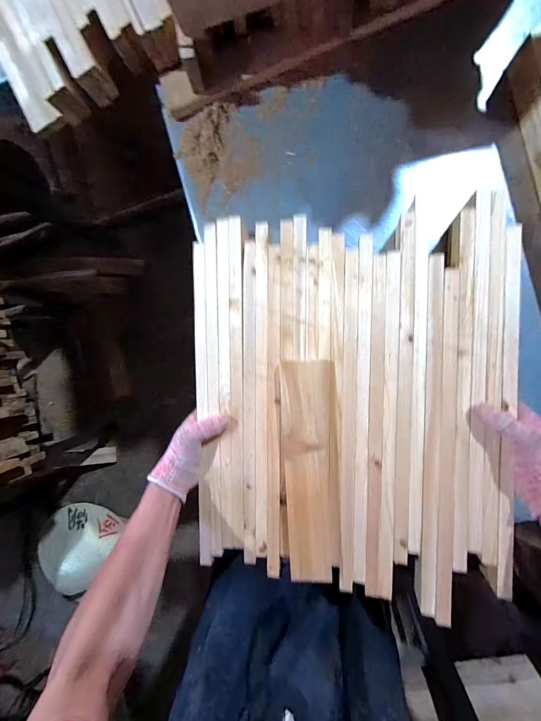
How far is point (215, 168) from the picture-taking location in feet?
1.705

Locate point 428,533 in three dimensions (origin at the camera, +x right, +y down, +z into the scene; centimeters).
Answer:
(21.8, 23.9, 43.8)

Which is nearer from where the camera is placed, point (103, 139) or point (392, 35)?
point (392, 35)

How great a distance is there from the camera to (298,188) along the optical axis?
20.02 inches

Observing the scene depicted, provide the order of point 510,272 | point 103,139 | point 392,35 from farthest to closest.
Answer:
1. point 103,139
2. point 392,35
3. point 510,272

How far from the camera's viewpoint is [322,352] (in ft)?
1.507

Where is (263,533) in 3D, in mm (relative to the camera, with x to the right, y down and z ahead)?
(-11, 264, 485)

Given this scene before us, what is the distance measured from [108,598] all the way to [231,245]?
469 mm

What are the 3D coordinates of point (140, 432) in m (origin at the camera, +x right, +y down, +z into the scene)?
(-0.539, 0.298, 1.325)

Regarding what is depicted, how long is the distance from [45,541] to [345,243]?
1505 mm

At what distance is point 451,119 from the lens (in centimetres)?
47.7

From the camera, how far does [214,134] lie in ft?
1.694

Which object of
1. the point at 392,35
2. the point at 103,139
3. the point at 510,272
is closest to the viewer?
the point at 510,272

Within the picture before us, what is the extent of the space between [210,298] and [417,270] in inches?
11.59

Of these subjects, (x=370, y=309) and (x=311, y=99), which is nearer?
(x=370, y=309)

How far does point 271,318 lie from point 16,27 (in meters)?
0.586

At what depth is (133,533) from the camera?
0.410m

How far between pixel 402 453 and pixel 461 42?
609mm

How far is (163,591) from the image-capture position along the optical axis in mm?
1340

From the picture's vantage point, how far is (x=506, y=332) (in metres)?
0.413

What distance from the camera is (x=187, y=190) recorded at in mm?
529

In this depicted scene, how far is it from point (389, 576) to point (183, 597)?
1261mm

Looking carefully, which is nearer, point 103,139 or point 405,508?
point 405,508
